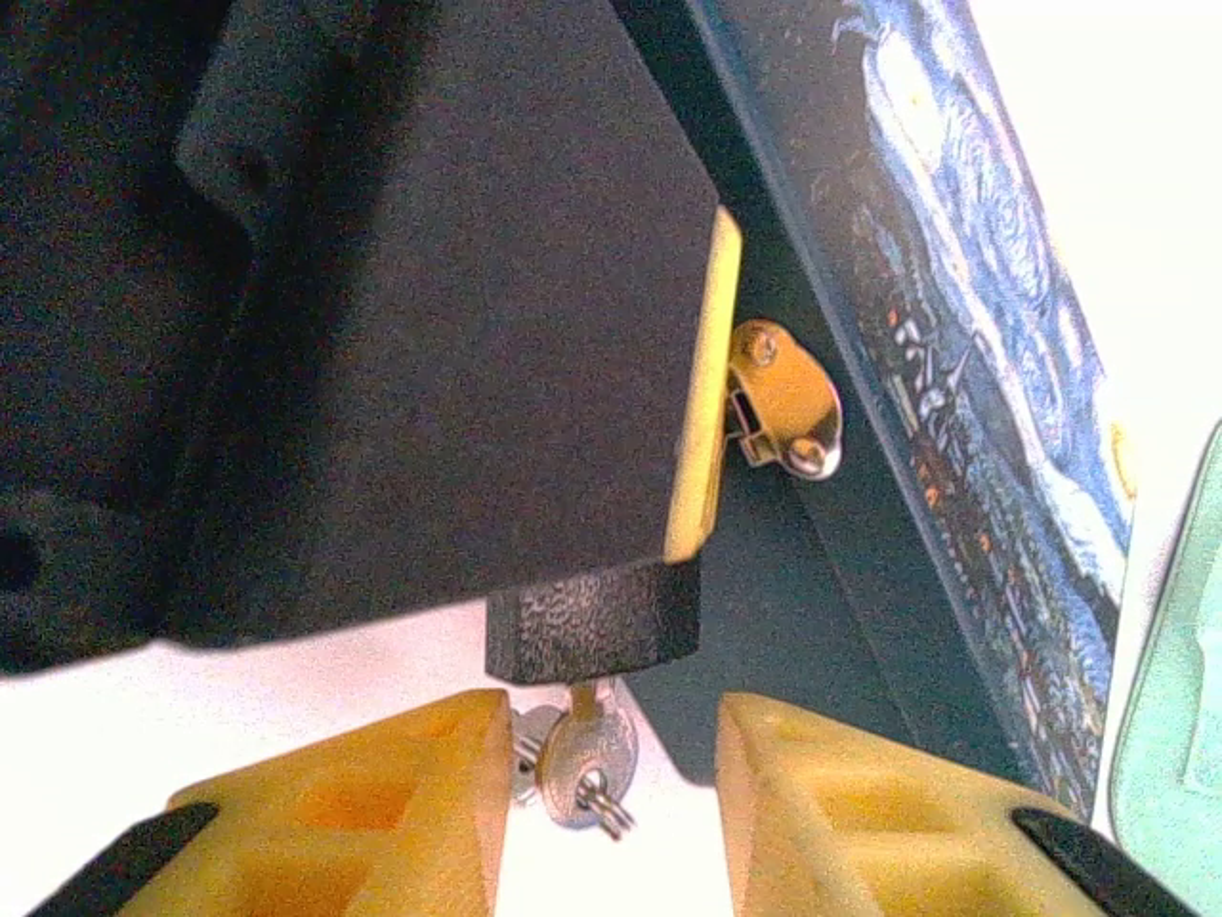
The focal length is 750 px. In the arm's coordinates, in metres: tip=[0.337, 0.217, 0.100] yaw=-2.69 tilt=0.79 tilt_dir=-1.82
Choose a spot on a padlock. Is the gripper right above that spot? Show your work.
Padlock: pixel (594, 619)
Spot straight below the gripper: (590, 716)
Error right in the picture ≈ -0.003 m
Error up in the picture ≈ 0.014 m
Picture right, in the arm's axes = (cos(yaw), sin(yaw)) = (cos(-2.69), sin(-2.69)) = (-0.900, -0.436)
Picture up, in the arm's axes = (-sin(yaw), cos(yaw)) = (0.436, -0.900)
Move = error right * picture right + error up * picture up = -0.003 * (-0.900, -0.436) + 0.014 * (0.436, -0.900) = (0.009, -0.011) m
New position = tip + move = (0.337, 0.217) + (0.009, -0.011) = (0.346, 0.206) m
Distance to move = sqrt(0.009^2 + (-0.011)^2) = 0.014 m
Lined up (within 0.02 m)? 0.014 < 0.02, so yes
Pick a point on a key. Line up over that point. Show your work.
Key: pixel (589, 751)
Spot straight below the gripper: (590, 716)
Error right in the picture ≈ -0.001 m
Error up in the picture ≈ -0.004 m
Picture right, in the arm's axes = (cos(yaw), sin(yaw)) = (cos(-2.69), sin(-2.69)) = (-0.900, -0.436)
Picture up, in the arm's axes = (-sin(yaw), cos(yaw)) = (0.436, -0.900)
Move = error right * picture right + error up * picture up = -0.001 * (-0.900, -0.436) + (-0.004) * (0.436, -0.900) = (-0.001, 0.004) m
New position = tip + move = (0.337, 0.217) + (-0.001, 0.004) = (0.336, 0.221) m
Distance to move = sqrt((-0.001)^2 + 0.004^2) = 0.004 m
Lined up before moving (within 0.02 m)? 0.004 < 0.02, so yes
